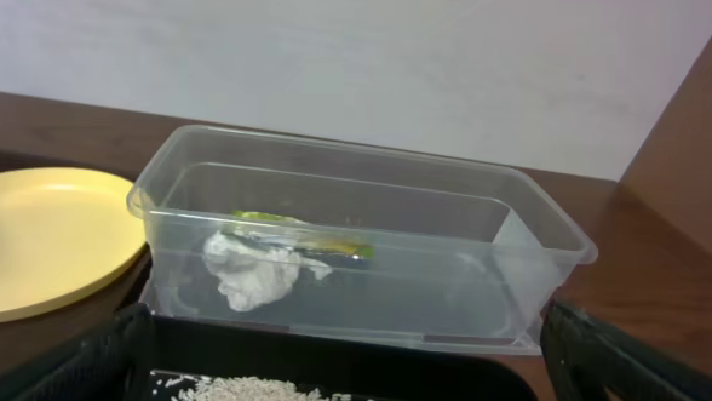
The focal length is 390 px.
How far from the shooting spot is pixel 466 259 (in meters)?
0.269

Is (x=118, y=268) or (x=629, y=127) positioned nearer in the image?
(x=118, y=268)

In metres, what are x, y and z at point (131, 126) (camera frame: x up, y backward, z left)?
(0.102, -0.526, 0.311)

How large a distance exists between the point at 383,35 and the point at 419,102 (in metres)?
0.113

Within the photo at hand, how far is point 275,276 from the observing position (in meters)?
0.272

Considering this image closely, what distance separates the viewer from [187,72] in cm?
54.9

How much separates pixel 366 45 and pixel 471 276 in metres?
0.387

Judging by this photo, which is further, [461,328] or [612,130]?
[612,130]

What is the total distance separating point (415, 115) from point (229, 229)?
42.8 cm

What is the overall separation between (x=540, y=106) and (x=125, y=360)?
2.136ft

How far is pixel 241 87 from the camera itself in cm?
56.6

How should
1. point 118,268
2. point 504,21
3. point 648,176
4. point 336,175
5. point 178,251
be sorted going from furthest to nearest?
point 648,176, point 504,21, point 336,175, point 118,268, point 178,251

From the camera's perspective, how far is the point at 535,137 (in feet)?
2.099

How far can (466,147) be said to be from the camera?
64.1cm

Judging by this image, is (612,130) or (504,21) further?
(612,130)

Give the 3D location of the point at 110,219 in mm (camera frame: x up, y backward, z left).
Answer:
(-18, -352, 227)

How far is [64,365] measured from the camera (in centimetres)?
6.7

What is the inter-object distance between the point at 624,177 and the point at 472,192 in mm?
461

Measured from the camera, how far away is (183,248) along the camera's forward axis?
0.834 ft

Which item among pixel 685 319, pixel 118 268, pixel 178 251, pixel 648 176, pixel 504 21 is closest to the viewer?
pixel 178 251

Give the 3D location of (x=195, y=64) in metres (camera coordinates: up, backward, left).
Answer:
(0.193, -0.545, 0.229)

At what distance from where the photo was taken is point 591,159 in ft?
2.187

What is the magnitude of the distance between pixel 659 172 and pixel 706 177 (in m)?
0.070
